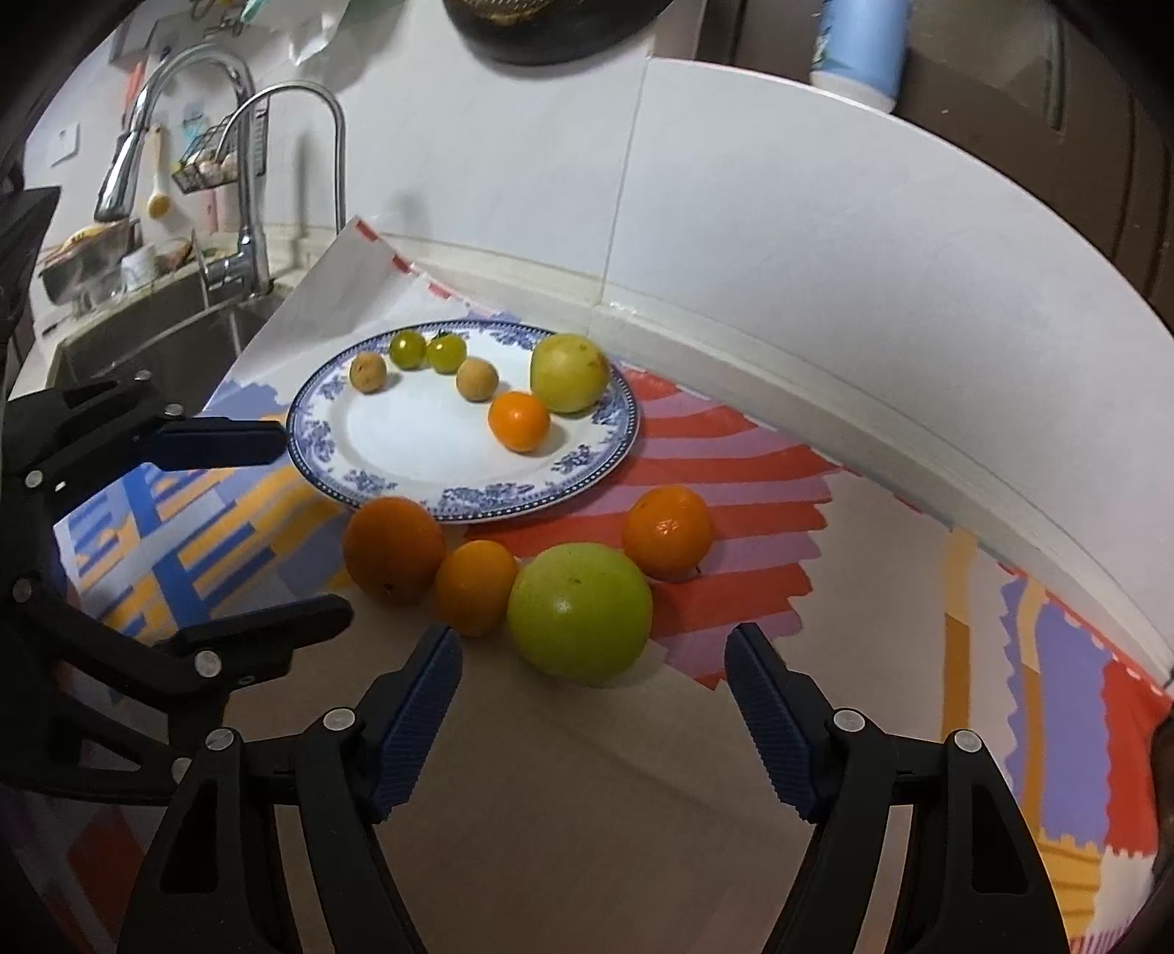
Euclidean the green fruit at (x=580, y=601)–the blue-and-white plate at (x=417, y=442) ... 0.16 metres.
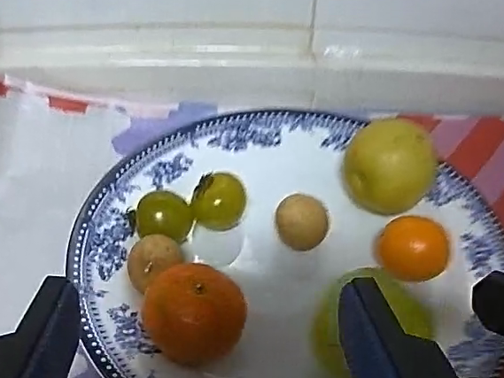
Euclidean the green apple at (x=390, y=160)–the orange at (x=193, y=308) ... 0.12 metres.
